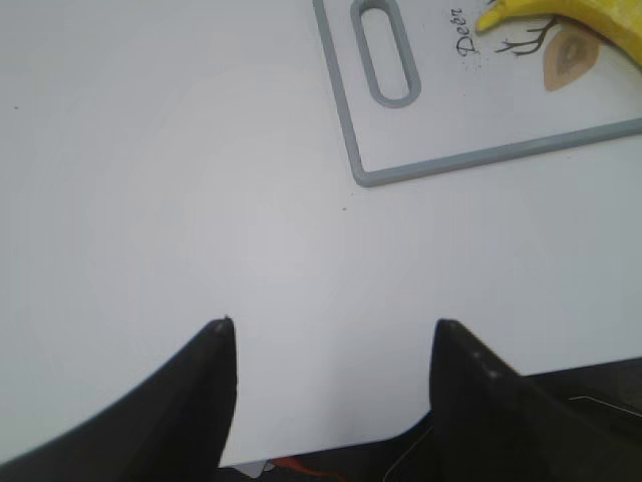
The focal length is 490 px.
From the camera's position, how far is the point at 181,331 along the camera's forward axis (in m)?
0.344

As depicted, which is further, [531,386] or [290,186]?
[290,186]

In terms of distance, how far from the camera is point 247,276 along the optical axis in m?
0.354

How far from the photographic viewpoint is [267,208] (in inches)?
14.49

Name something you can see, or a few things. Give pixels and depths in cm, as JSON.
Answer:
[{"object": "board", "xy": [451, 166], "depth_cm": 36.4}]

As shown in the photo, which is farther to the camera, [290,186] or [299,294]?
[290,186]

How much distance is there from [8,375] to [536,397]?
368 mm

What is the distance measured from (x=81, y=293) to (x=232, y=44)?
0.229 metres

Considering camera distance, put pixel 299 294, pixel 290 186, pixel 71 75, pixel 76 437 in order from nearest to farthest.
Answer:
pixel 76 437
pixel 299 294
pixel 290 186
pixel 71 75

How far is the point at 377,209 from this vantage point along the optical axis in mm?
364

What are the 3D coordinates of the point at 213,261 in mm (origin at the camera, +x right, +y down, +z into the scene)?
(-80, 25, 358)

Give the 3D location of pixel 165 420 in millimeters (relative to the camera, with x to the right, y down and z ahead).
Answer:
(-24, 30, 76)

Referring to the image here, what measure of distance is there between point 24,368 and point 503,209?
35.4 centimetres

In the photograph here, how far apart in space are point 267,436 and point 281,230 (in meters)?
0.140

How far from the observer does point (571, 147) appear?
37.2 centimetres

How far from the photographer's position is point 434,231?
14.06 inches

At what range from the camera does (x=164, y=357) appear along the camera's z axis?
1.114 ft

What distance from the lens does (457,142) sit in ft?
1.213
